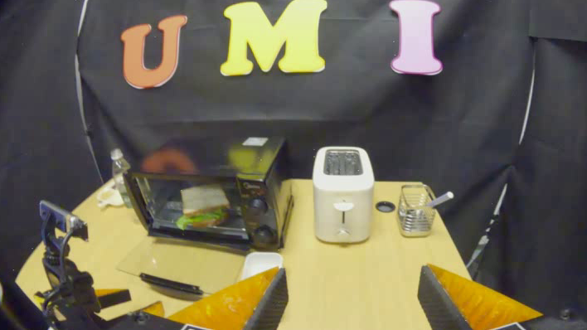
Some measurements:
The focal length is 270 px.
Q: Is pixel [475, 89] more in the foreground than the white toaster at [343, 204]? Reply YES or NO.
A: NO
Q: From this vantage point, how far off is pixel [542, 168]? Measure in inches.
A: 21.4 inches
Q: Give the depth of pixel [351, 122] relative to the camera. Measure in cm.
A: 79.8 centimetres
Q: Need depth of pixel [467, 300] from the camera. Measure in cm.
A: 8.1 centimetres
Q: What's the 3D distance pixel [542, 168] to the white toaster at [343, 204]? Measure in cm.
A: 67.4 centimetres
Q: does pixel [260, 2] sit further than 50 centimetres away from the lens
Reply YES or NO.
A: YES
